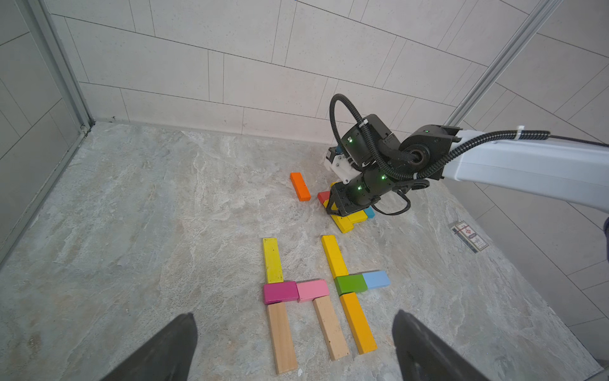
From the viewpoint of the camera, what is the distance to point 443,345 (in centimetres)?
7.1

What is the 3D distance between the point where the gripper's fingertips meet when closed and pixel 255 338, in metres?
0.276

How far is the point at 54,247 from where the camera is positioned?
0.328m

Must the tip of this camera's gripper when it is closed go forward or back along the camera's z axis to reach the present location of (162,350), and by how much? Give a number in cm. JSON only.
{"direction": "back", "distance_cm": 2.7}

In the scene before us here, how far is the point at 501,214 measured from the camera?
0.677 m

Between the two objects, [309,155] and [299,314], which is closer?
[299,314]

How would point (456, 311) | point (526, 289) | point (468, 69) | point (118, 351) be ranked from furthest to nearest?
point (468, 69)
point (526, 289)
point (456, 311)
point (118, 351)

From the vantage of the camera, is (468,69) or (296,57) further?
(468,69)

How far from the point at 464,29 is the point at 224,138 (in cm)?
72.8

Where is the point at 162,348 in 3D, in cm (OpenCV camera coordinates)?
(-4.3, 4.5, 6.8)

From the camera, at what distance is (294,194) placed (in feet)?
1.774

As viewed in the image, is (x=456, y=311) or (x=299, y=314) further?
(x=456, y=311)

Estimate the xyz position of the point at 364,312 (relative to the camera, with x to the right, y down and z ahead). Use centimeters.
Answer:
(12.7, 19.4, 39.1)

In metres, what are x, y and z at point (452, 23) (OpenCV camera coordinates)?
(0.421, -0.444, 0.572)

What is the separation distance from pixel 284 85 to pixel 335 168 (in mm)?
288

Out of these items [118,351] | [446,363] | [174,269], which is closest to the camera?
[446,363]

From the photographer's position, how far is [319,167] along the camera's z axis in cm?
65.0

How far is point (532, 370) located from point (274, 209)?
589 mm

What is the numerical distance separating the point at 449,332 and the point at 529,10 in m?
0.831

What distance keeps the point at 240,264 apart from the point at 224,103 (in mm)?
424

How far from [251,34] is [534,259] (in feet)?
3.124

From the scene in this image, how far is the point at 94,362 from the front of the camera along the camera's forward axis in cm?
26.2

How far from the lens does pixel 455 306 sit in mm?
454

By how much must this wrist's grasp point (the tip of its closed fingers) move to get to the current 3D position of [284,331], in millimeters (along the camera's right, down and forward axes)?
(-17, 143, 239)

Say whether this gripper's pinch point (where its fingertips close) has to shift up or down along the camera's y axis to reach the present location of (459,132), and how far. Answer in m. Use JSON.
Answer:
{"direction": "up", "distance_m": 0.139}

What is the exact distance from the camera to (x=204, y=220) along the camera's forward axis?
0.423 meters

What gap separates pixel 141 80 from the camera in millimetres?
512
